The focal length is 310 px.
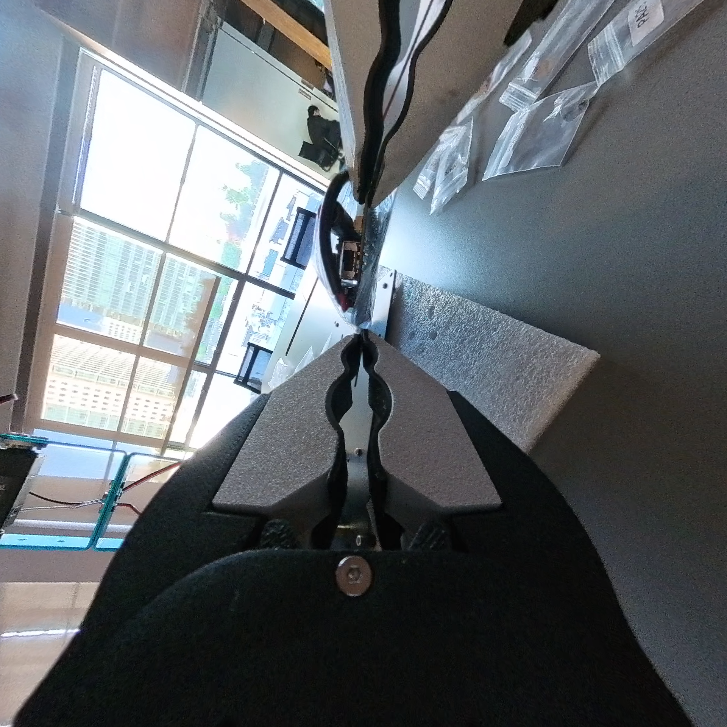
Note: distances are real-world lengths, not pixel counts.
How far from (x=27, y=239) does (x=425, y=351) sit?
3867 millimetres

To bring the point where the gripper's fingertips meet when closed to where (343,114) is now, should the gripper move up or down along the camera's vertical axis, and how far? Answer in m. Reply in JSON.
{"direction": "up", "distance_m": 0.078}

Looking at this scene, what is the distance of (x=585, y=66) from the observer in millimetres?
153

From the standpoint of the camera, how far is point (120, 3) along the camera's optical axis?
80.13 inches

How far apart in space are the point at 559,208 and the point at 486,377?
3.41 inches

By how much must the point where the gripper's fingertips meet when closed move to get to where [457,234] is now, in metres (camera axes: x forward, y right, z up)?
(0.058, 0.065, 0.074)

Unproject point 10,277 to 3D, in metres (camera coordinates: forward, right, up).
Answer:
(2.635, -3.054, 0.744)

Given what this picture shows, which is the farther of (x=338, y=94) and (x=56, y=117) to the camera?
(x=56, y=117)

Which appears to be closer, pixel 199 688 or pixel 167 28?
pixel 199 688

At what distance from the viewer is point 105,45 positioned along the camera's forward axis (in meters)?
2.04

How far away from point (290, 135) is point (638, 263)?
124.66 inches

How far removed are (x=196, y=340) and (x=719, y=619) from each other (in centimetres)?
403.5

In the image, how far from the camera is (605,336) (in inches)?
4.30

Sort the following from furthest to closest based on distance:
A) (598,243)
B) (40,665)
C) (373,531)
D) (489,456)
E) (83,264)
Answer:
(40,665) → (83,264) → (373,531) → (598,243) → (489,456)

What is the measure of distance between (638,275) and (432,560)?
0.388ft

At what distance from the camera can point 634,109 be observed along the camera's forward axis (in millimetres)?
125

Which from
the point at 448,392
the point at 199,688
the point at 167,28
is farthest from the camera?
the point at 167,28

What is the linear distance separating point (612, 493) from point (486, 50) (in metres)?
0.14

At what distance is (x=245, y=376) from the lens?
275.5 centimetres

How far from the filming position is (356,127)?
11.0cm

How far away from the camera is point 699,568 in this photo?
0.07 m

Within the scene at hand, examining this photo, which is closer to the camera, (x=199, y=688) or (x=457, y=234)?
(x=199, y=688)

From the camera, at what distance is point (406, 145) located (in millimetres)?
111

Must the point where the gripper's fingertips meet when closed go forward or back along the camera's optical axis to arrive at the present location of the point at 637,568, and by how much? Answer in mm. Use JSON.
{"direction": "back", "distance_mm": 68}

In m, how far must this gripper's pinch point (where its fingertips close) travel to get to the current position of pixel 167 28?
3.51

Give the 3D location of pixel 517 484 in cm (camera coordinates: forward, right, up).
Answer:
(6.8, 3.4, -2.7)

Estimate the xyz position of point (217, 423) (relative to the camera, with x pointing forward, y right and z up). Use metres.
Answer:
(4.067, -1.941, -0.795)
